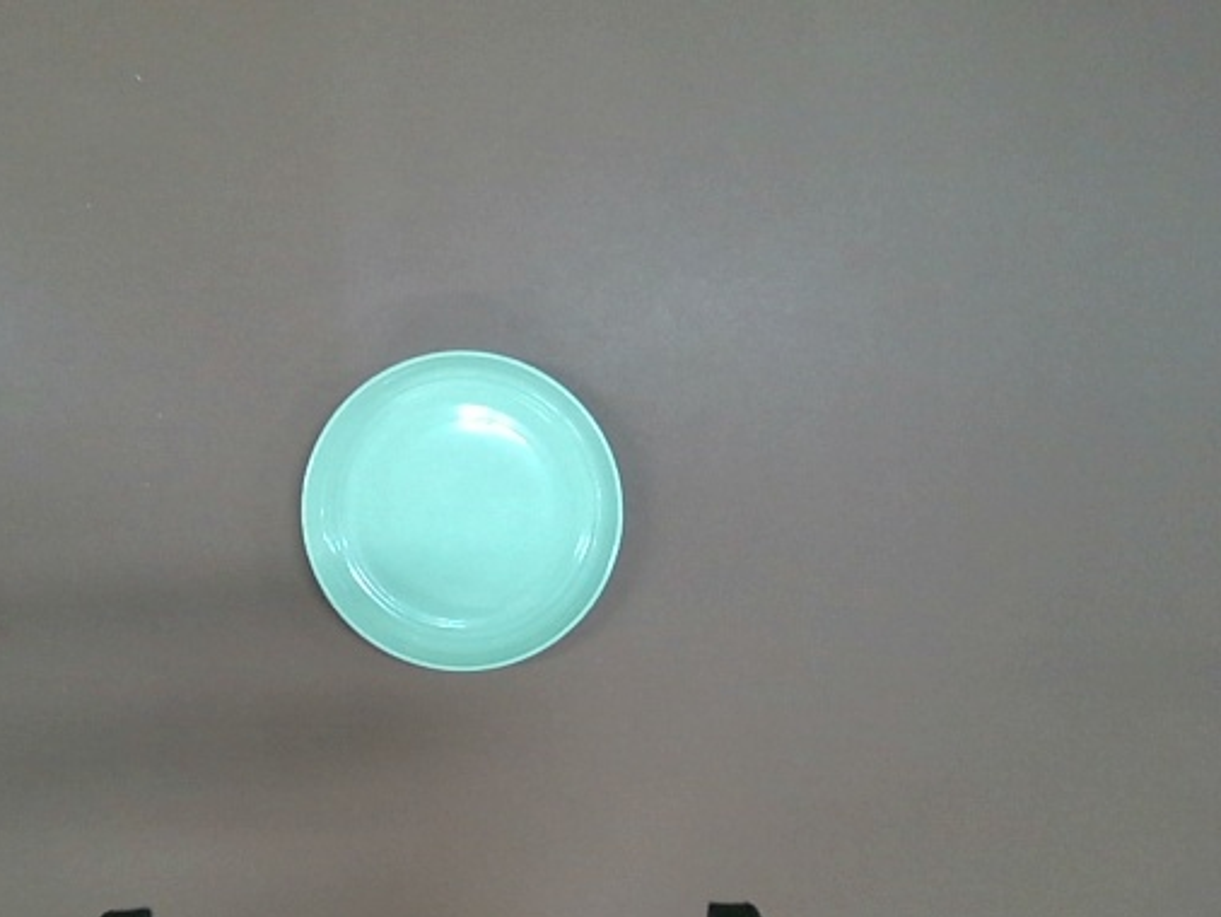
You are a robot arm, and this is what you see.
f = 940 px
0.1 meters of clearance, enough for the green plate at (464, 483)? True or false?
False
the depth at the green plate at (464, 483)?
Approx. 0.594 meters
